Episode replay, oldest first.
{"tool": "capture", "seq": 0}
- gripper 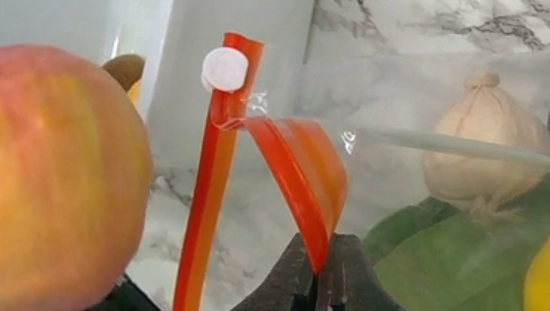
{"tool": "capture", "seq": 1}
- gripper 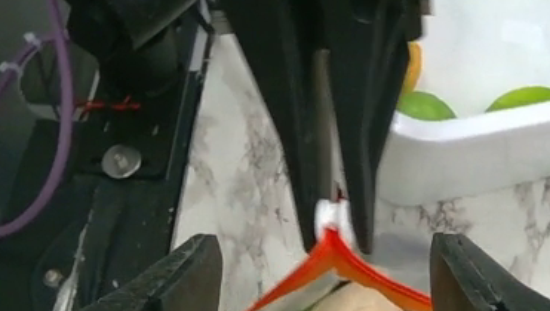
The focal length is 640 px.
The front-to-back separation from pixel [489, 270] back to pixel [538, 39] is 18.3 inches.
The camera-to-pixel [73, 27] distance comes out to 18.6 inches.
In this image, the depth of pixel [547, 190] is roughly 19.5 inches.
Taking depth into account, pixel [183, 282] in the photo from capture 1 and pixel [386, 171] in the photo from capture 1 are 13.3 inches apart.
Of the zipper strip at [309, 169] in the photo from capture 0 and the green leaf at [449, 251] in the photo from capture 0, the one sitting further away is the green leaf.
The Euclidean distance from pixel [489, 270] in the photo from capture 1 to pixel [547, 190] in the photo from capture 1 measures 16.8 inches.
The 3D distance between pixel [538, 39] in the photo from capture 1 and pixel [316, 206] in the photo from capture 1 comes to 18.3 inches.
